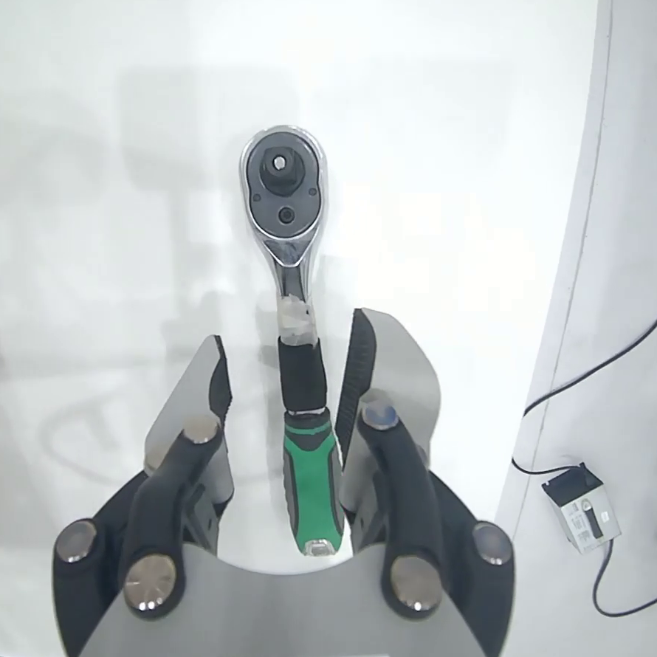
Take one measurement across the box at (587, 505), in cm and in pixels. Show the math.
Actual size ~ 13.5 cm
Edges: (560, 519), (607, 496)
Size in the image = sqrt((607 - 560)**2 + (519 - 496)**2) = 52 px
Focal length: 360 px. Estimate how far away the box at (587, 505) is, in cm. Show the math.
Depth = focal length * actual size / size in the image = 360 * 13.5 / 52 = 93.5 cm
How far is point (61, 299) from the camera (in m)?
0.164
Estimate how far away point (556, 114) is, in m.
0.137
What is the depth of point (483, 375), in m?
0.177
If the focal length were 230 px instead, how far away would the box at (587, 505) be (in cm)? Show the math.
Depth = focal length * actual size / size in the image = 230 * 13.5 / 52 = 59.7 cm
